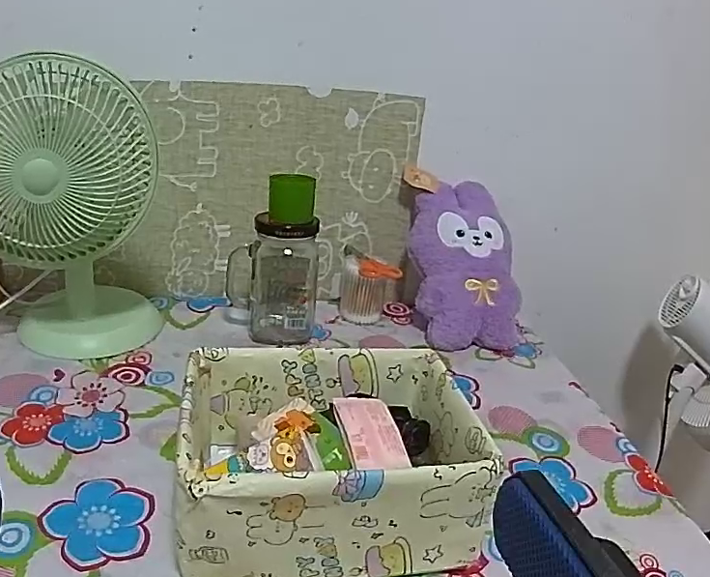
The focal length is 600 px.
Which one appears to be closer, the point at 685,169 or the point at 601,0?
the point at 601,0

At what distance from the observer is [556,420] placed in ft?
1.90

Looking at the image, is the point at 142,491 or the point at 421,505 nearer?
the point at 421,505

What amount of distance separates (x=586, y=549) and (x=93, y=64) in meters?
0.52

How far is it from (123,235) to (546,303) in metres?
0.63

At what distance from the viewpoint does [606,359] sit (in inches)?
37.80

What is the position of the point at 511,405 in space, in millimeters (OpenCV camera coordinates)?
(165, 119, 596)

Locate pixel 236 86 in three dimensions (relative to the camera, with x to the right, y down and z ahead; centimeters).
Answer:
(-14.0, -25.0, 69.5)

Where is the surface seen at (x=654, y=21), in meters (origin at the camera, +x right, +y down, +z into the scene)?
(0.479, -0.400, 0.768)

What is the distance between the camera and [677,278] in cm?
93.7

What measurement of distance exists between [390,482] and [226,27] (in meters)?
0.57

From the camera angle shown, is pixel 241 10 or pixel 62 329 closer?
pixel 62 329

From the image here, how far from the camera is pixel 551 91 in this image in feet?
2.55

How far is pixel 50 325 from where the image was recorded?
602 mm

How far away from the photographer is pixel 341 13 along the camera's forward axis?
687 mm

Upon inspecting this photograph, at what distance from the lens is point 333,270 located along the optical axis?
807mm

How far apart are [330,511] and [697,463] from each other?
1.18m

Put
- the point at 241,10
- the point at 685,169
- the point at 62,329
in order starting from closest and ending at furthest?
the point at 62,329, the point at 241,10, the point at 685,169

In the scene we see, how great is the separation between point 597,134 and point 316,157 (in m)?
0.42

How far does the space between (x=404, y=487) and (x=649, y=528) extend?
0.26 metres

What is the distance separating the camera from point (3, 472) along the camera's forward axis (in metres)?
0.40

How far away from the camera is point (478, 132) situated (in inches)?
30.67

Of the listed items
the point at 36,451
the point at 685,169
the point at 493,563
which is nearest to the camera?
the point at 493,563
